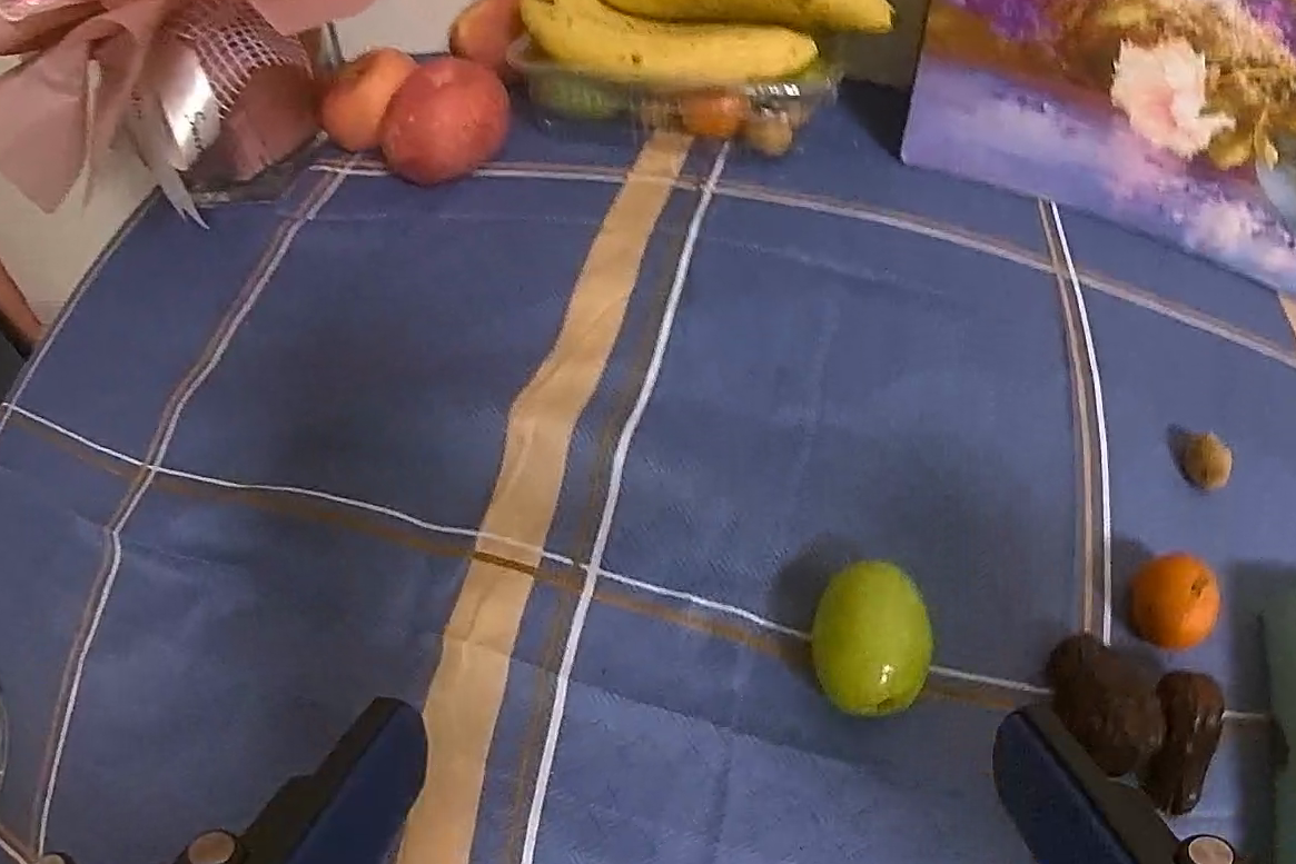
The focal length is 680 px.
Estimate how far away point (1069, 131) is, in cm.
30.8
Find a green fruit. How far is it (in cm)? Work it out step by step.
Location: (871, 651)
Edges: (872, 560), (872, 717)
Size in the image = 717 − 560 = 157 px
Physical size ≈ 5.0 cm
Depth = focal length × physical size / size in the image = 680 × 5.0 / 157 = 21.7 cm
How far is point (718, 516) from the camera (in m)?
0.248
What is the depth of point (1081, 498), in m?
0.255
